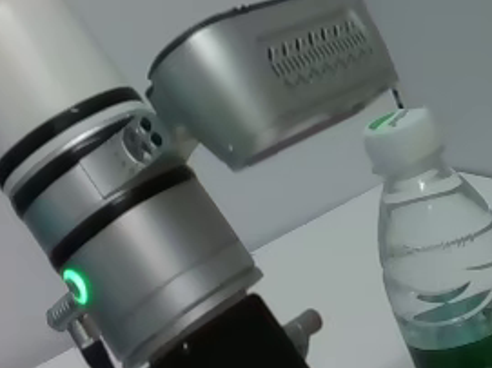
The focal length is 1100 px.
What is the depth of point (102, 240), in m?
0.373
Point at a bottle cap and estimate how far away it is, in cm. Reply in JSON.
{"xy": [403, 138], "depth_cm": 45.9}
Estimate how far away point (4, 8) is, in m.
0.391
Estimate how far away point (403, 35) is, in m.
0.943
